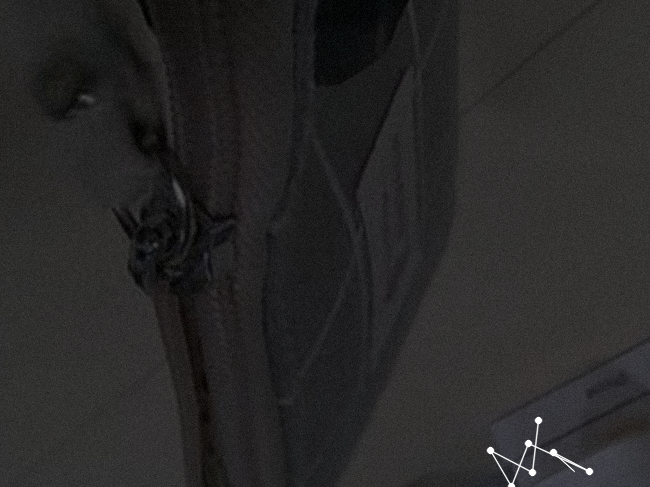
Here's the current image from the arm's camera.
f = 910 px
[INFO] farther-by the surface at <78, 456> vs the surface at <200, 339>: 37.3cm
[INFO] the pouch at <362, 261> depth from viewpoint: 14.0cm
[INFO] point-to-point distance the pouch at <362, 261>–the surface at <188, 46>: 7.9cm
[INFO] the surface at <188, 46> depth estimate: 6.5cm
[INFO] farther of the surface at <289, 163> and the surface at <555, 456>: the surface at <555, 456>
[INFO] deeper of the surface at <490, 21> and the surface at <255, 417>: the surface at <490, 21>
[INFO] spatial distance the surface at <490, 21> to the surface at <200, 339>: 17.9cm
